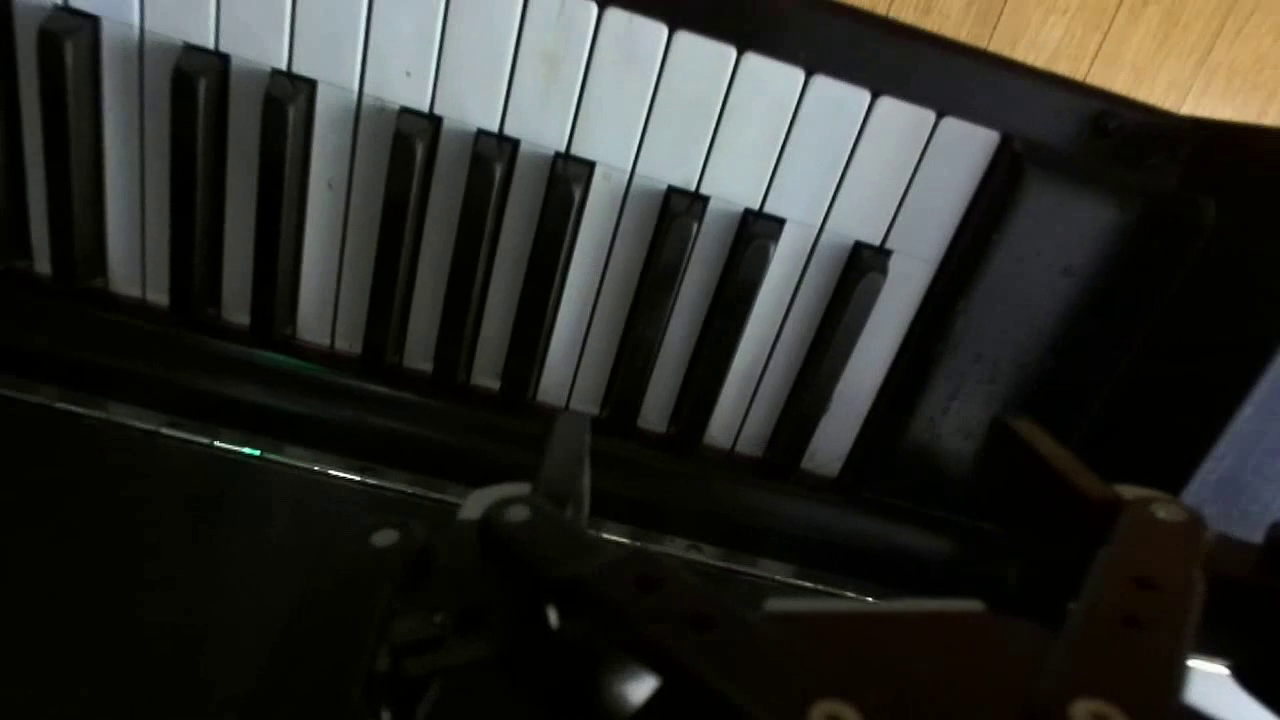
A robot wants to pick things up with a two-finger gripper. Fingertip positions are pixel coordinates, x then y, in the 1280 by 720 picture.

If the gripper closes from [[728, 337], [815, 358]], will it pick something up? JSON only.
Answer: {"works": false, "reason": "misses"}

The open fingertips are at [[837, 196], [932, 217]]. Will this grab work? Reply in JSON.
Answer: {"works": false, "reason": "misses"}

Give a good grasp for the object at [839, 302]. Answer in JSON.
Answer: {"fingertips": [[791, 331], [878, 350]]}

